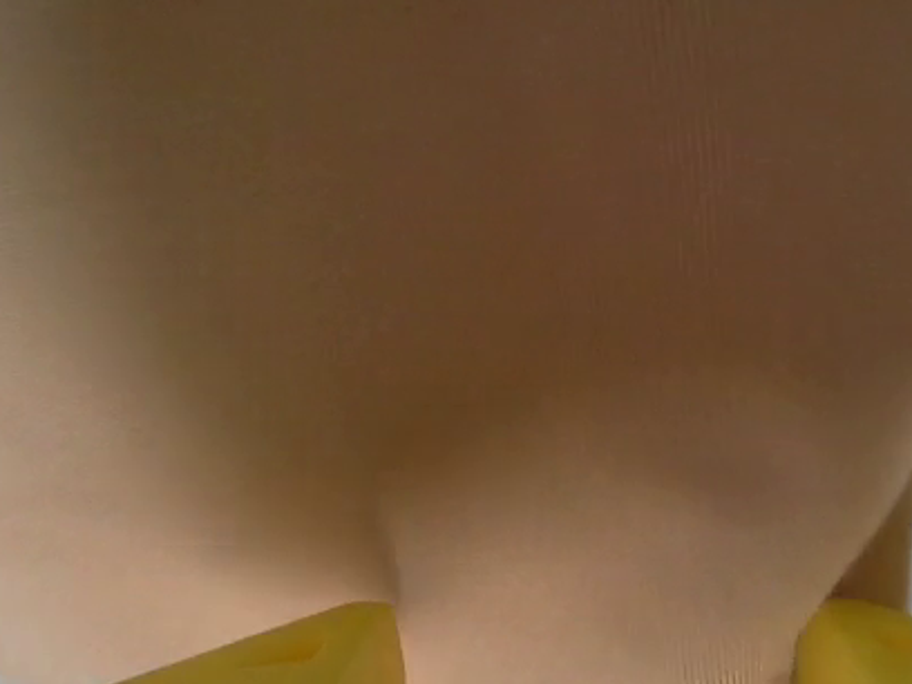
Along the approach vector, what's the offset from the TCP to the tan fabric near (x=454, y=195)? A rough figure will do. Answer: 3 cm
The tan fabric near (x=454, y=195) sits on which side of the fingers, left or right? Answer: left
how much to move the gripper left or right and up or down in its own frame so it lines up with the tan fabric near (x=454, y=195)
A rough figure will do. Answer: left 2 cm, up 4 cm
